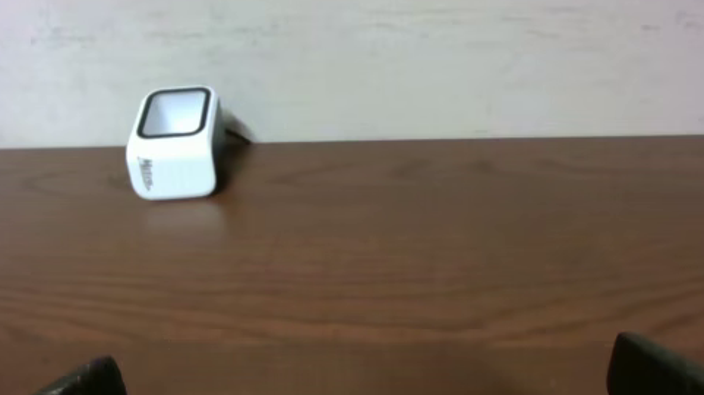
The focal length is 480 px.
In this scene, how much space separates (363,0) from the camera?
52.3 cm

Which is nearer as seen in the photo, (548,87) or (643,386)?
(643,386)

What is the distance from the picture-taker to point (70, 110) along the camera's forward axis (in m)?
0.62

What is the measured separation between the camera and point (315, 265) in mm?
391

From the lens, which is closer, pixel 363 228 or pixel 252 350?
pixel 252 350

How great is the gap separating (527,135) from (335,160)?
237mm

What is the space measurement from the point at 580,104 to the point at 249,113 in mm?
399

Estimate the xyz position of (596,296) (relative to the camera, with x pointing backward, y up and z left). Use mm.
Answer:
(-342, -72, -179)

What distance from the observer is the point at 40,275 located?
1.307 ft

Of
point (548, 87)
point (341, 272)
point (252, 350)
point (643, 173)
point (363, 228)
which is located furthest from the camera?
point (548, 87)

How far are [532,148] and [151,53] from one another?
0.47 m

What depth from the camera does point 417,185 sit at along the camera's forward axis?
50.2 centimetres

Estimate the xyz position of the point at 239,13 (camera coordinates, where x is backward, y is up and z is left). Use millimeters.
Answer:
(-542, 207, 127)

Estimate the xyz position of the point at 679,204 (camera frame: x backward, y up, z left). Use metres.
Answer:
(-0.446, -0.006, -0.312)

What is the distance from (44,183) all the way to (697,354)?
0.64 m

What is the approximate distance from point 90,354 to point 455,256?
0.28m

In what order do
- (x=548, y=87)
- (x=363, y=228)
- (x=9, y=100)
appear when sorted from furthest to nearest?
(x=9, y=100)
(x=548, y=87)
(x=363, y=228)

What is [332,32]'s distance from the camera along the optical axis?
0.54 m

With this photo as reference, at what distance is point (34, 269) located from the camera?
0.41 m

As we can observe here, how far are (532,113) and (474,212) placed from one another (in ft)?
0.64

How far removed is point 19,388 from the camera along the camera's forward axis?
0.30 metres

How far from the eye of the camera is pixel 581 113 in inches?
22.17

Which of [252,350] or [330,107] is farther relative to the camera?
[330,107]
